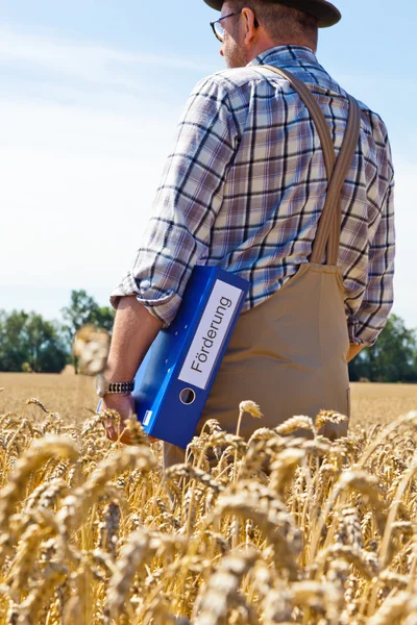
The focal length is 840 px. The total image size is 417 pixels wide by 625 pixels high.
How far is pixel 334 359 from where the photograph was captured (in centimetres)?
312

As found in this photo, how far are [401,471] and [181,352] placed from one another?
1060 mm

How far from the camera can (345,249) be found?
3.22m

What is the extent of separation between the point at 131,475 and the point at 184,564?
1.56m

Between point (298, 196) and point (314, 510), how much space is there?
4.41ft

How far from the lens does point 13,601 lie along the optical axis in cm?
137

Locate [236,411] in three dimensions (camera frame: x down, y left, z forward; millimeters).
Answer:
(356, -99, 3018)

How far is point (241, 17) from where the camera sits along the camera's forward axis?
329 cm

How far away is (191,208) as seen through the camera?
9.67 ft

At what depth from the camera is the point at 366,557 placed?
62.5 inches

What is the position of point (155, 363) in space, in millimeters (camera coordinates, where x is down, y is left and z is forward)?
(180, 188, 3008)

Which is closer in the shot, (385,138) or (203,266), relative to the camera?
(203,266)

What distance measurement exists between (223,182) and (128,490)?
1.20 metres

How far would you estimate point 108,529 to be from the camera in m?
1.56

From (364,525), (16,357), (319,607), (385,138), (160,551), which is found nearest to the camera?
(319,607)

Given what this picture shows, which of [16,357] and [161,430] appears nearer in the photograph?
[161,430]

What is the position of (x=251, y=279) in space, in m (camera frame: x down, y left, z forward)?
(-0.12, -0.15, 2.96)

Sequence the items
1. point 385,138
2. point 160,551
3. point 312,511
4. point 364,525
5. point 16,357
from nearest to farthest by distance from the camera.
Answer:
point 160,551 → point 312,511 → point 364,525 → point 385,138 → point 16,357

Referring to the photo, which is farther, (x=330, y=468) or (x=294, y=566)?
(x=330, y=468)

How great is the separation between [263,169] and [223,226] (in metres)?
0.25

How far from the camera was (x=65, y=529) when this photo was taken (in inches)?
47.2

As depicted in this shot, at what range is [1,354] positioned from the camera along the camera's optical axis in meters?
78.1

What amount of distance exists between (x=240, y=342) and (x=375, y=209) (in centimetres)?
84
